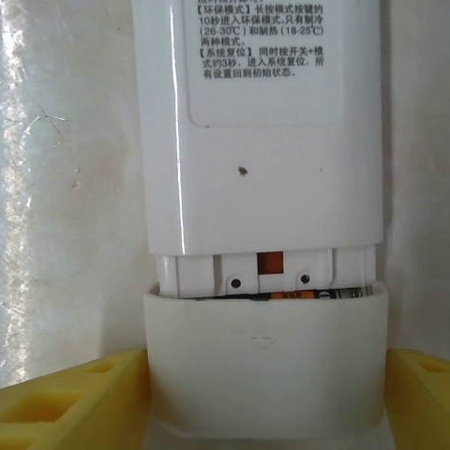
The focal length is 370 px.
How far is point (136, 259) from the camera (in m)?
0.094
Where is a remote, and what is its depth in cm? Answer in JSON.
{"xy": [262, 141], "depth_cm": 7.7}
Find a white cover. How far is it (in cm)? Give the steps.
Pixel: (264, 360)
Endpoints: (150, 367), (385, 359)
Apparent size = sqrt((385 - 150)**2 + (367 - 359)**2) = 235 px
True size ~ 5.4 cm
Distance = focal length * true size / apparent size = 370 * 5.4 / 235 = 8.5 cm
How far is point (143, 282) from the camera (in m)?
0.095
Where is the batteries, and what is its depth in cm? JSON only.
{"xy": [294, 295], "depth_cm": 8.5}
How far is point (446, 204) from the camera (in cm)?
10.2
